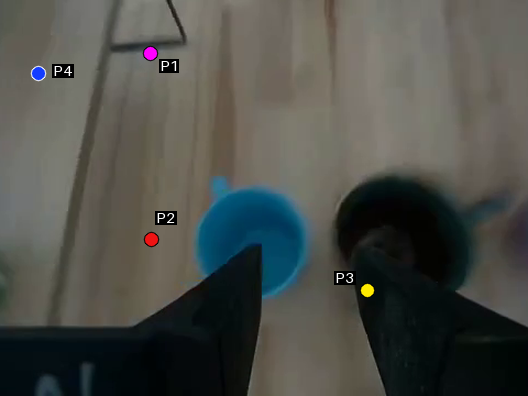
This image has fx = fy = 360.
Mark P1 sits 0.471 m from the camera.
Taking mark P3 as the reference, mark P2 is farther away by 0.299 m.
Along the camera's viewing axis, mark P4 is 0.293 m out.
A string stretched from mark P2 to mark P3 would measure 0.334 m.
